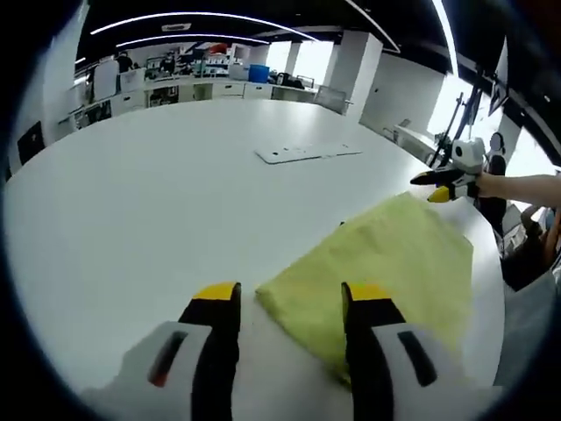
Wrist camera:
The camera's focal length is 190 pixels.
In this image, the depth of point (x=260, y=222) is roughly 20 cm.
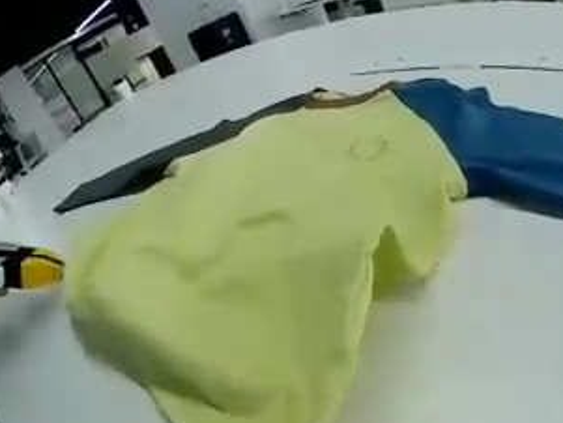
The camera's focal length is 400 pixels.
In this image, the depth of the thin strip seen at (x=464, y=68) is roughly 41 cm.
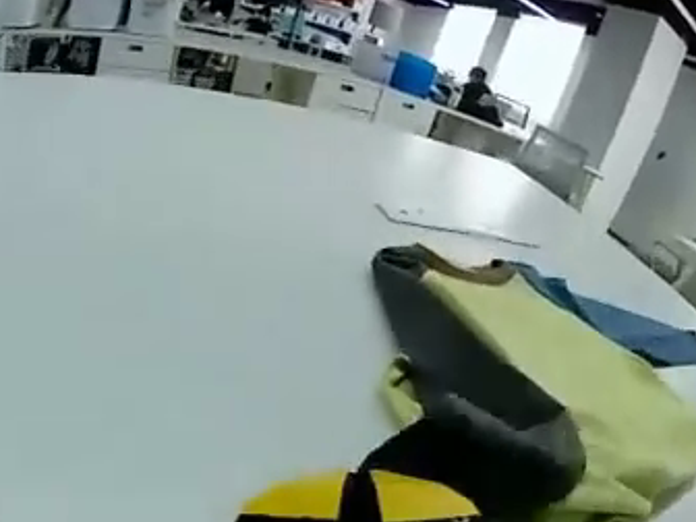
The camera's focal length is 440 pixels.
In this image, the depth of the garment seen at (x=583, y=382) is roughly 34 cm.
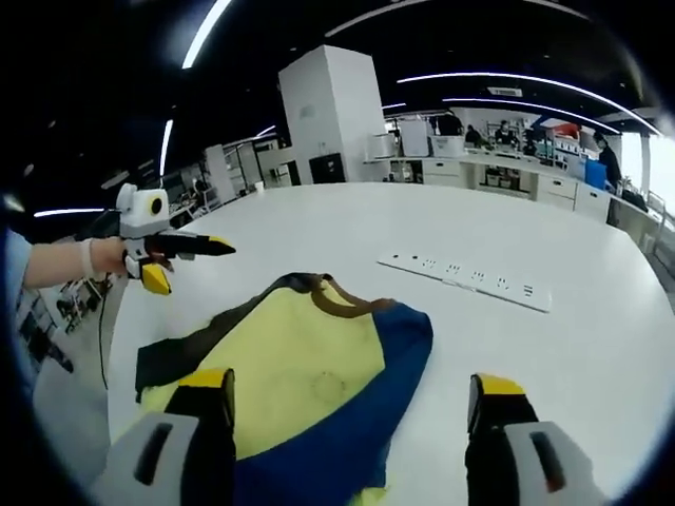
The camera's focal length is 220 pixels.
In this image, the depth of the white power strip seen at (x=469, y=280) is roughly 29 cm.
